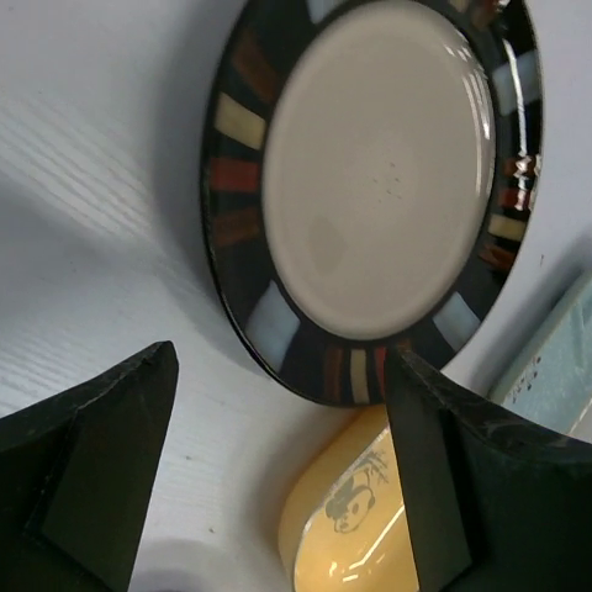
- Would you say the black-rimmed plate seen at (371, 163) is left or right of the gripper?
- right
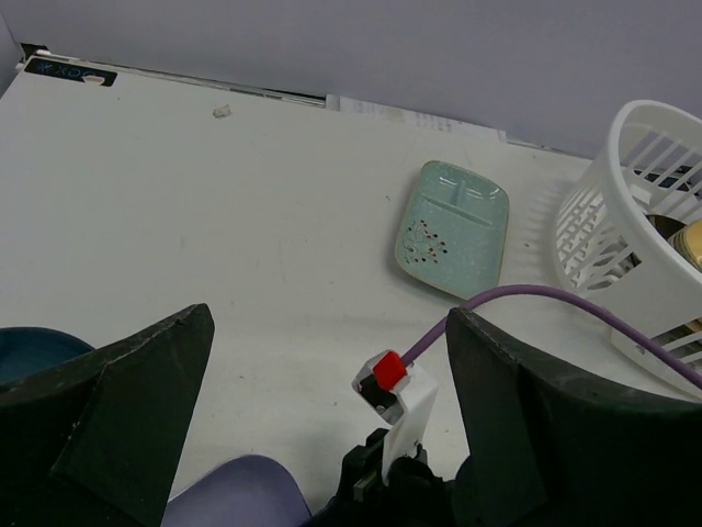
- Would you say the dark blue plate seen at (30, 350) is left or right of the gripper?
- left
